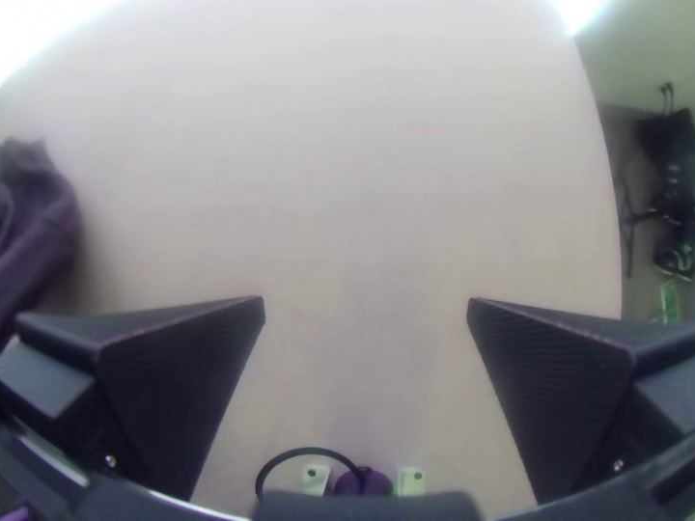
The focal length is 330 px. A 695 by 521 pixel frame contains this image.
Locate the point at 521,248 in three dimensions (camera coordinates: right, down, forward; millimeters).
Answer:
(147, -7, 253)

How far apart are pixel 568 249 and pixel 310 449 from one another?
0.296 meters

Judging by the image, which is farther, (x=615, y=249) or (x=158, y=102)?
(x=158, y=102)

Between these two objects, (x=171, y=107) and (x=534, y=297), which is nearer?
(x=534, y=297)

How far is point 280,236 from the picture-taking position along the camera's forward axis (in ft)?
0.915

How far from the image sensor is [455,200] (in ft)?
0.856

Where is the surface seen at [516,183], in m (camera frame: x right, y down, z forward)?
(0.146, -0.064, 0.254)

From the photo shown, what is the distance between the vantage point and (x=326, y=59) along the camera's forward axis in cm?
27.6

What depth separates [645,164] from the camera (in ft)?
3.087

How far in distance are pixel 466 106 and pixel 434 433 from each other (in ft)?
0.968

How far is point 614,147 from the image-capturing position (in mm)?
956

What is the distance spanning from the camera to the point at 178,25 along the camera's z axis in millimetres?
301

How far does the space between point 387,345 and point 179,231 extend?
219 mm

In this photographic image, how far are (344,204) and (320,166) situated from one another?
0.039 metres

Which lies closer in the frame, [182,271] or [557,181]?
[557,181]

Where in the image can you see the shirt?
[40, 237]

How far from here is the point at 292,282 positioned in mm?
277

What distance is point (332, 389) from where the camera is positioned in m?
0.272
